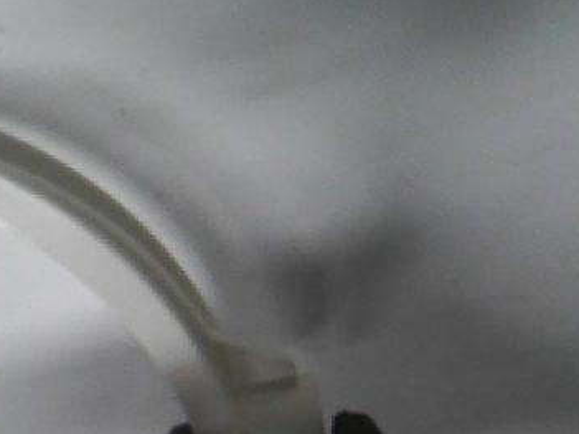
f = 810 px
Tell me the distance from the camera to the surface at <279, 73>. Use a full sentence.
From the lens, the surface at <279, 73> is about 0.130 metres away.
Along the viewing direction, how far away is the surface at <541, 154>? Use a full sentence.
The distance from the camera to the surface at <541, 154> is 0.134 metres.
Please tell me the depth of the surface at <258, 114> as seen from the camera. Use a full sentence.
Measured from the camera, the surface at <258, 114> is 0.132 metres away.
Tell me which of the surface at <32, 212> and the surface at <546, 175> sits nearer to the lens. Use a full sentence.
Of the surface at <546, 175> and the surface at <32, 212>, the one nearer the lens is the surface at <32, 212>.
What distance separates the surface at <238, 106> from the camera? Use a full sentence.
The surface at <238, 106> appears at a camera distance of 0.131 metres.
